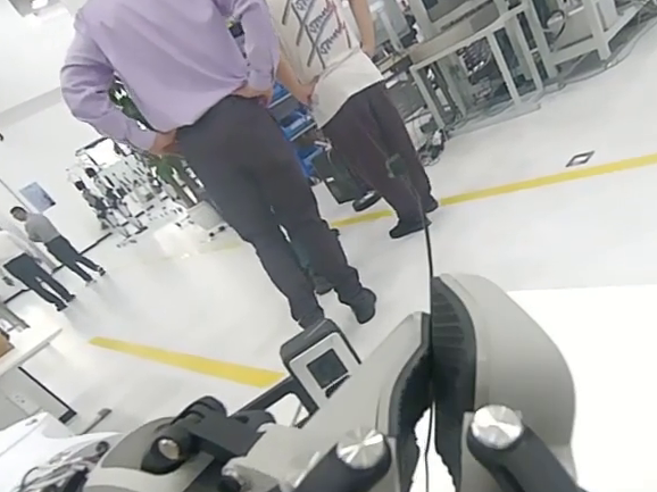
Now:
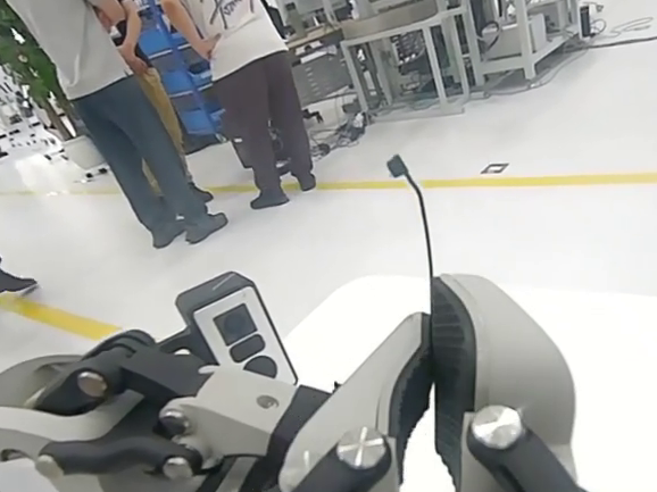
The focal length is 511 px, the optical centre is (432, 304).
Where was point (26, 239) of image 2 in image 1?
[171, 298]
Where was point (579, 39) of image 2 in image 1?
[653, 4]
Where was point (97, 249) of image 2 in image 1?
[224, 298]
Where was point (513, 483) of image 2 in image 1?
on the gripper
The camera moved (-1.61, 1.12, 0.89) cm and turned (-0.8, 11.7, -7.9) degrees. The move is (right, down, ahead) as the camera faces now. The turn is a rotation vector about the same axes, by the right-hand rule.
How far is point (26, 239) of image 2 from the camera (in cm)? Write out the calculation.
Match in image 1: (171, 298)
Lens distortion: small
Corrected for the turn = (171, 298) rotated by (0.8, -11.7, 7.9) degrees = (26, 241)
Disparity in y = 241 - 239 = 2 px, too small to triangulate
Depth by eye: about 400.0 cm
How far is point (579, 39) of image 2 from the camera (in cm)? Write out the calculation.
Match in image 1: (653, 4)
Lens distortion: small
Corrected for the turn = (653, 4) rotated by (0.8, -11.7, 7.9) degrees = (575, 40)
Disparity in x = 575 - 579 = -4 px, too small to triangulate
Depth by eye: about 422.3 cm
